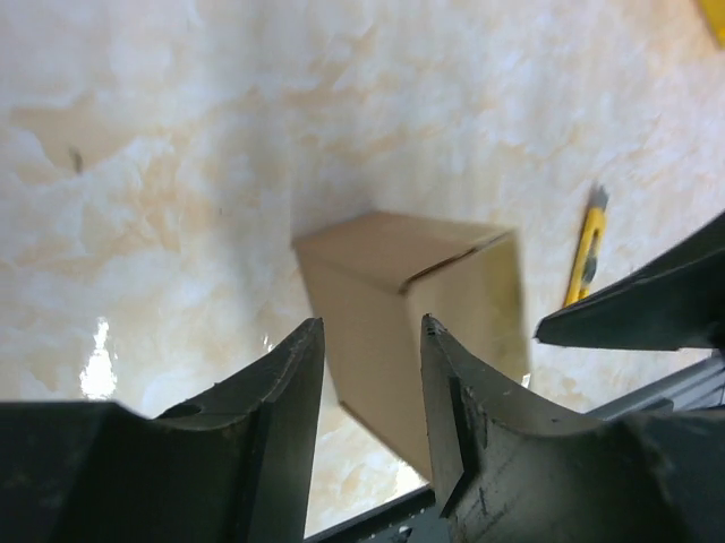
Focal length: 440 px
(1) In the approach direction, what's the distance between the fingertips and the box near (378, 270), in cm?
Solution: 3 centimeters
